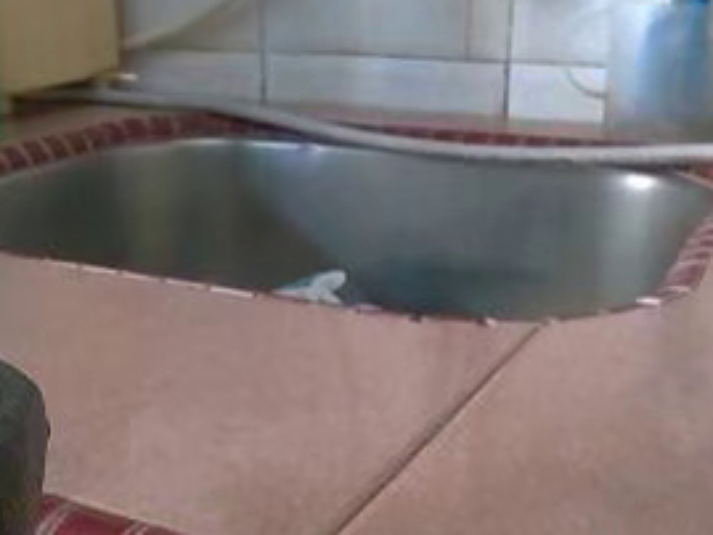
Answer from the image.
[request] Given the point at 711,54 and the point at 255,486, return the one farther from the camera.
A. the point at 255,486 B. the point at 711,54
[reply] B. the point at 711,54
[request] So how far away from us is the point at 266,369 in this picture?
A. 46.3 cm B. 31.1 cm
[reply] B. 31.1 cm
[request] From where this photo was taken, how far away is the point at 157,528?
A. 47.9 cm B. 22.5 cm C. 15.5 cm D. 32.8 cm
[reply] B. 22.5 cm
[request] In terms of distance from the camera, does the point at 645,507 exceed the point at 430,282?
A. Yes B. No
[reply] B. No
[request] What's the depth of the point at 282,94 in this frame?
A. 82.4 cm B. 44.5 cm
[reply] A. 82.4 cm
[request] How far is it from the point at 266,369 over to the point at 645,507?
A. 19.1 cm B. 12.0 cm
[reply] B. 12.0 cm
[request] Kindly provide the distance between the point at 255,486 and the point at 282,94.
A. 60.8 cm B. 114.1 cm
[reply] A. 60.8 cm
